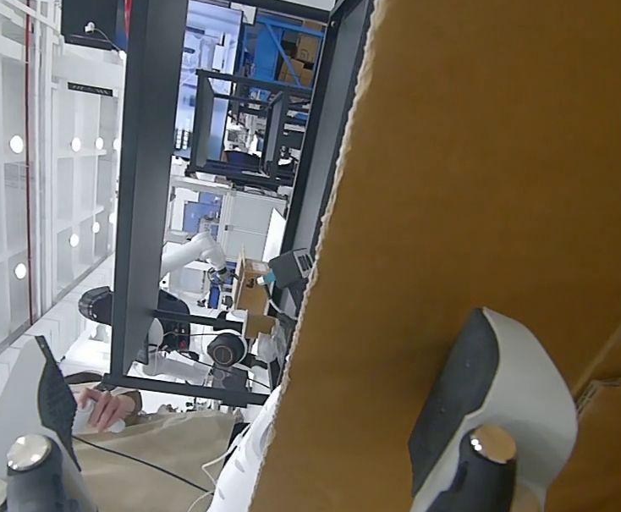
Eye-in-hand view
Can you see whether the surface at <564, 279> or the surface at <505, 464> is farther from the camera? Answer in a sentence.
The surface at <564, 279> is more distant.
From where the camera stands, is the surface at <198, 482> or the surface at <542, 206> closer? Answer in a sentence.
The surface at <542, 206> is nearer the lens.
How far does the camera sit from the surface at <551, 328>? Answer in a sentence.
The depth is 6 inches.
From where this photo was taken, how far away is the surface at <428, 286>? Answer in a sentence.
Its depth is about 5 inches.
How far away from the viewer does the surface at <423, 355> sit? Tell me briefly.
About 6 inches from the camera.
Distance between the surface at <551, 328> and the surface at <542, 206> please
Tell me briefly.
approx 2 inches
